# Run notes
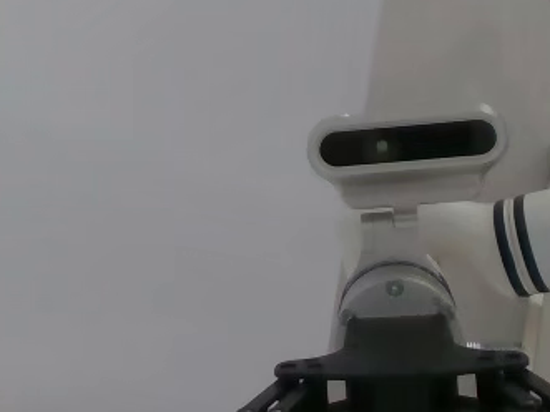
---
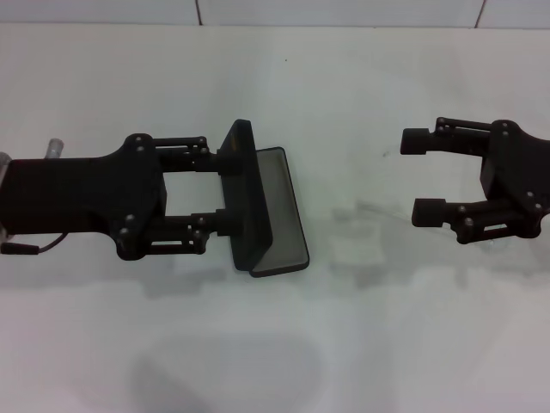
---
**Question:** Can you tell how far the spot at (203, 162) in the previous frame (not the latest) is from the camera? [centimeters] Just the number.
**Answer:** 92.6

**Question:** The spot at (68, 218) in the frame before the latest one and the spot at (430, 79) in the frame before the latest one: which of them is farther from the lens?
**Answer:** spot at (430, 79) in the frame before the latest one

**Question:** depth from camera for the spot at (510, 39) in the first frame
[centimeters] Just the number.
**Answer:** 204.0

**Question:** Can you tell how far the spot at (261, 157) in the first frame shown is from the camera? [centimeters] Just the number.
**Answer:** 92.8

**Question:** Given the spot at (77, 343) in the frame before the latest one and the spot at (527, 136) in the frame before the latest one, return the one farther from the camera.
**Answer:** spot at (527, 136) in the frame before the latest one

